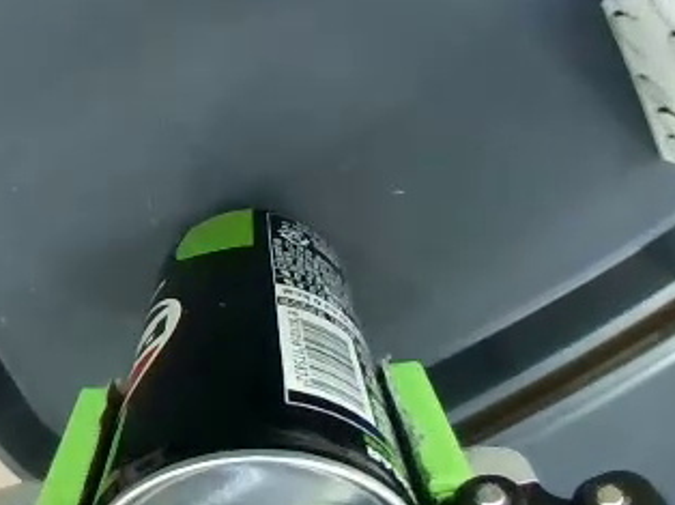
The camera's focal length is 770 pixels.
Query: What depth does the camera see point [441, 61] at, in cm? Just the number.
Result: 20.3
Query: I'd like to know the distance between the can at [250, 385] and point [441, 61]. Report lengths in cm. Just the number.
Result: 12.0
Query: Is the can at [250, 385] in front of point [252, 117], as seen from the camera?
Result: yes
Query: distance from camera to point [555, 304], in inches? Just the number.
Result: 8.9
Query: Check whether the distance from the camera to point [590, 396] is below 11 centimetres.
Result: no
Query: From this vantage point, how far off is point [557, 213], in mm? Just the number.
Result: 218
